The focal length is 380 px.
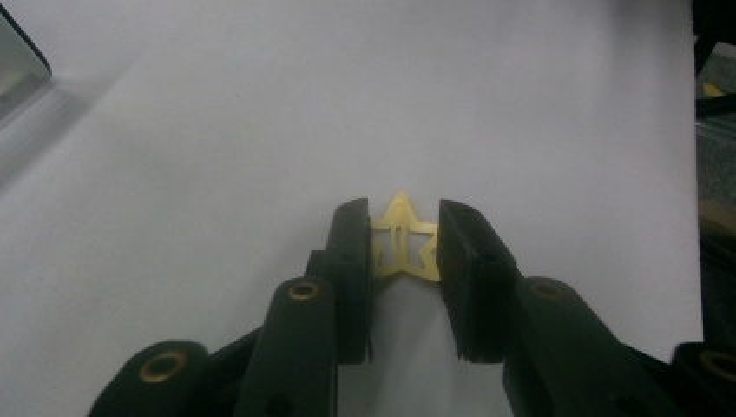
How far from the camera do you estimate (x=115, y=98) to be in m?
0.13

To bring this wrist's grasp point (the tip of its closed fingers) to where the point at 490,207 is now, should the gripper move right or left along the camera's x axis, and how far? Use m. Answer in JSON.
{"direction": "right", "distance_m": 0.031}

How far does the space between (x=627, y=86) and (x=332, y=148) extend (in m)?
0.13

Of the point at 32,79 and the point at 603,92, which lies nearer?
the point at 32,79

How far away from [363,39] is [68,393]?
15.2cm

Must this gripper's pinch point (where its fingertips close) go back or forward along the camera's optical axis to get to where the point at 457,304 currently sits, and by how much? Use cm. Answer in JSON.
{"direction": "back", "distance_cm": 3.2}

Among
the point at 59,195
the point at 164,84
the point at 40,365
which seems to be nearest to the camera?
the point at 40,365

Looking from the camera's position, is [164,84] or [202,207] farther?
[164,84]

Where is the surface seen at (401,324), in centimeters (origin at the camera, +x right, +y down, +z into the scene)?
(0.9, 3.2, 10.4)

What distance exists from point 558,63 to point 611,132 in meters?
0.04

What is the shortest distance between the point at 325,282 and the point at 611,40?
0.18m

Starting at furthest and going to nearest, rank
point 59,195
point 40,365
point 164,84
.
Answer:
point 164,84 > point 59,195 > point 40,365

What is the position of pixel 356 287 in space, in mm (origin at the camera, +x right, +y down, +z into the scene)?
(-2, 15, 73)

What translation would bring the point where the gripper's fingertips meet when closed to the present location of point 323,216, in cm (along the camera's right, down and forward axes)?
(-2.3, -0.5, 0.0)

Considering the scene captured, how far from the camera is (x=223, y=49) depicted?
0.15m

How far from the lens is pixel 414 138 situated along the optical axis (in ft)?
0.45

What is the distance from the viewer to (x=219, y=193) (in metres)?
0.12

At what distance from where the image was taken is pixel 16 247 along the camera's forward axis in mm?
107

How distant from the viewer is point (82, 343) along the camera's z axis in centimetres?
9.7

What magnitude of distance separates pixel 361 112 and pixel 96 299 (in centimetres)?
10.1

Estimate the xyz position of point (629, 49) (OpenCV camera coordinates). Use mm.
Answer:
(118, -72, 169)

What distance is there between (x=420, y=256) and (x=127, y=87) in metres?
0.12

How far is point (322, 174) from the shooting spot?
0.414 feet

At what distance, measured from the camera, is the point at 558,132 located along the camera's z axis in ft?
0.47

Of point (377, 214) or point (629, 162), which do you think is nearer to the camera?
point (377, 214)

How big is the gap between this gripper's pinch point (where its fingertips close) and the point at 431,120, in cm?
5.1

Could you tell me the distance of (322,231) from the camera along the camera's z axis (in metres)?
0.11
